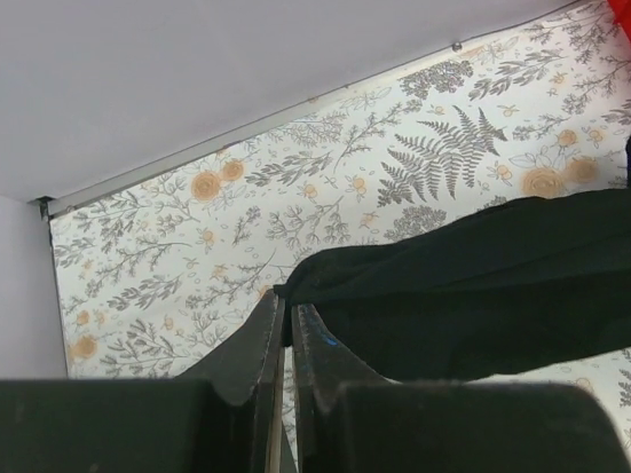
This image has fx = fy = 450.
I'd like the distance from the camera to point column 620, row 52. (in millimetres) Around 499 mm.
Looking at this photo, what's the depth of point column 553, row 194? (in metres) Roughly 0.480 m.
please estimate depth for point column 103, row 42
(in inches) Roughly 16.1 in.
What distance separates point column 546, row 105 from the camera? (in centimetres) 50.3 cm from the camera.
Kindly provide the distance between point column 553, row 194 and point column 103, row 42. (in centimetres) Best guess: 47.1 cm.
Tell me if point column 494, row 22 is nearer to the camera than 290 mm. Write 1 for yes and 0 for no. 0
